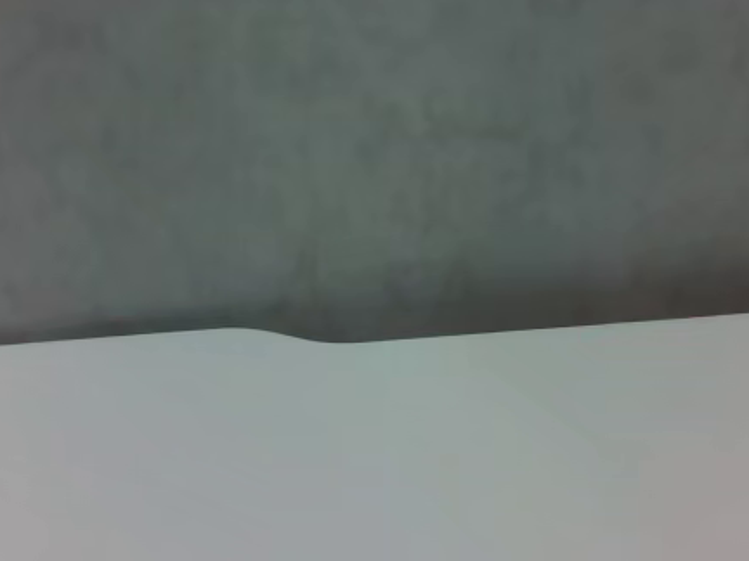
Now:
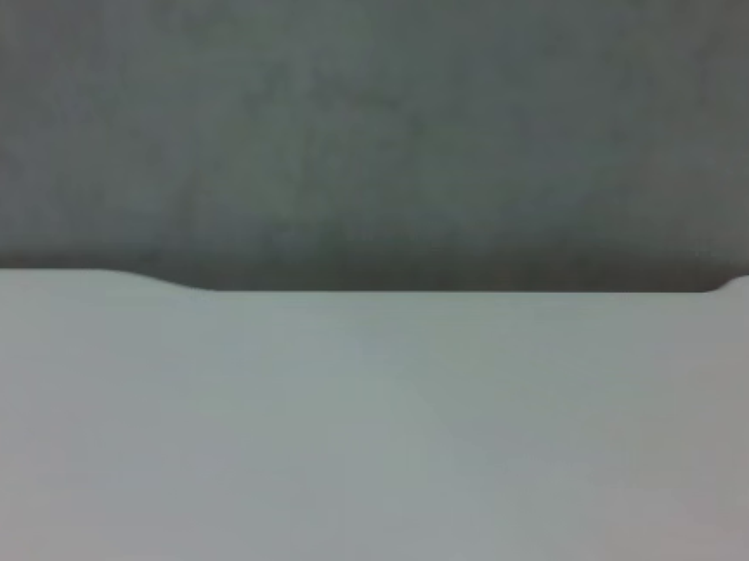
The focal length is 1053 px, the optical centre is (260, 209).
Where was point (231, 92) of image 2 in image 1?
[342, 141]
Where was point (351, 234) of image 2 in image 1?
[476, 268]
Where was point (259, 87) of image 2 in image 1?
[370, 133]
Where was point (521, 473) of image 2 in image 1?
[678, 541]
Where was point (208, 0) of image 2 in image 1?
[312, 54]
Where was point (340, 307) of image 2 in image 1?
[472, 351]
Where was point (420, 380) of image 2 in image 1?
[562, 433]
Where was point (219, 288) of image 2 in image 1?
[345, 332]
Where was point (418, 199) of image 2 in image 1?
[545, 227]
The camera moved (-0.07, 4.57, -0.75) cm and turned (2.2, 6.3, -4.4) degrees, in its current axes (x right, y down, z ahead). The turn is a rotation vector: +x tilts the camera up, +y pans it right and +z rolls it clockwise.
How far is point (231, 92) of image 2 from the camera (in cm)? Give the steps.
Match in image 1: (342, 141)
Lens distortion: small
Corrected for the turn = (342, 141) rotated by (-2.2, -6.3, 4.4) degrees = (230, 184)
Parallax in y = 184 − 92 = 92 px
Pixels from centre = 184 − 209 = -25 px
Depth = (focal length × move down − pixels from centre × move ahead) / parallax = (1053 × 4.57 − (-25) × (-0.75)) / 92 = (4812.21 − 18.75) / 92 = 4793.46 / 92 = 52.1 cm
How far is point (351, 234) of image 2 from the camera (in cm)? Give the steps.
Match in image 1: (476, 268)
Lens distortion: small
Corrected for the turn = (476, 268) rotated by (-2.2, -6.3, 4.4) degrees = (352, 319)
Parallax in y = 319 − 234 = 85 px
Pixels from centre = 319 − 209 = 110 px
Depth = (focal length × move down − pixels from centre × move ahead) / parallax = (1053 × 4.57 − 110 × (-0.75)) / 85 = (4812.21 − (-82.5)) / 85 = 4894.71 / 85 = 57.6 cm
